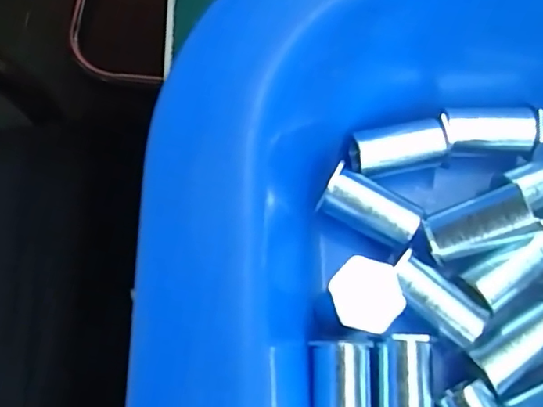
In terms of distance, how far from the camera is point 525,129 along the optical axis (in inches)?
3.82

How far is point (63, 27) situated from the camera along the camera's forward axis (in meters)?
1.186

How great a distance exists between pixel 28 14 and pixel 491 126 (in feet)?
4.226

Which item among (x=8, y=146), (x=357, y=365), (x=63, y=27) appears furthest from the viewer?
(x=63, y=27)

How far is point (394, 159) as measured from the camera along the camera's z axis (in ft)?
0.316

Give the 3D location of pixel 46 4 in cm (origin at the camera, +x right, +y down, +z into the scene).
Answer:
(-48.0, -42.5, 117.0)

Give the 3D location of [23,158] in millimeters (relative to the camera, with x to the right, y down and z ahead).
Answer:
(-176, -32, 389)

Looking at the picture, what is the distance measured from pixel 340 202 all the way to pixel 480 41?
37mm

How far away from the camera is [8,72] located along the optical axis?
40.5cm

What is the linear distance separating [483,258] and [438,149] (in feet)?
0.067

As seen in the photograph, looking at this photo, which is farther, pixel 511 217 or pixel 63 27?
pixel 63 27

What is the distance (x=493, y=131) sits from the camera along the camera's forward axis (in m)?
0.097

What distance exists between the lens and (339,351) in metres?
0.081

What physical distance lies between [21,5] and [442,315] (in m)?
1.305

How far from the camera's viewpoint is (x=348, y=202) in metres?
0.091

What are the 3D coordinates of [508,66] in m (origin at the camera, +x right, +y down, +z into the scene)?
(0.043, -0.025, 0.100)

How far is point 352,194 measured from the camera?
9.0 centimetres

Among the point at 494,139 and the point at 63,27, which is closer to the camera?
the point at 494,139

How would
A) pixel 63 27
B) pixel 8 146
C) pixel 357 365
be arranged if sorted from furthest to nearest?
1. pixel 63 27
2. pixel 8 146
3. pixel 357 365

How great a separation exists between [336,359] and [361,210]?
0.024 metres

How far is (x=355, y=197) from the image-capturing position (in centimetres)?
9.0

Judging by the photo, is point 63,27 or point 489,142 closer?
point 489,142
